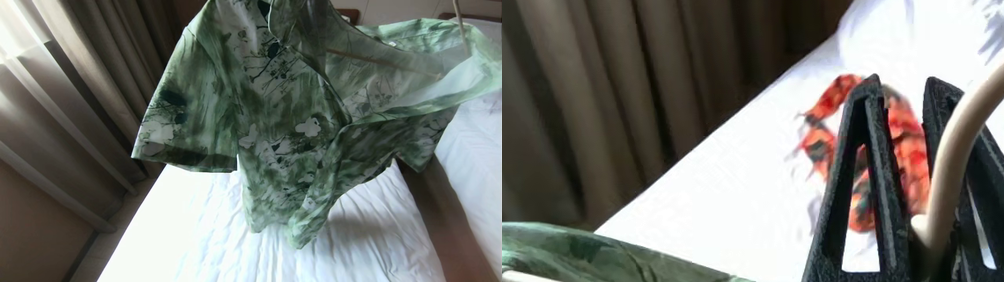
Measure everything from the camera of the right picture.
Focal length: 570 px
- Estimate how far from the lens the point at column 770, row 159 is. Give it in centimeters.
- 122.0cm
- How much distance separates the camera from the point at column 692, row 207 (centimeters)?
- 114.4cm
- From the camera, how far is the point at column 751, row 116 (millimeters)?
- 1332mm
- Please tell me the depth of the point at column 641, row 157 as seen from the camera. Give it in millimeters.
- 1950mm
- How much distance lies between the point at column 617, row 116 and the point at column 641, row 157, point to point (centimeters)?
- 18.0cm
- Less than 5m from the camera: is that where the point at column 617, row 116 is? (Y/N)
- Y
